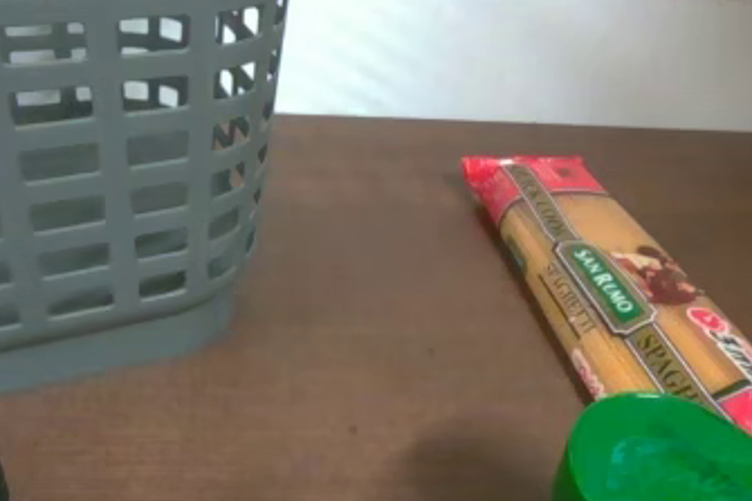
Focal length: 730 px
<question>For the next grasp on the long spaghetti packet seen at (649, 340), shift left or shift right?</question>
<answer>Right, no doubt.</answer>
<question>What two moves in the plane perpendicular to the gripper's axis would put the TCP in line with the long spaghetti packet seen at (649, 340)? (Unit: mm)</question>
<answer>Go 125 millimetres right and 137 millimetres down.</answer>
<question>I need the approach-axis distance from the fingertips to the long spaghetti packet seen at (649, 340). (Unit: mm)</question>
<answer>217 millimetres forward.</answer>
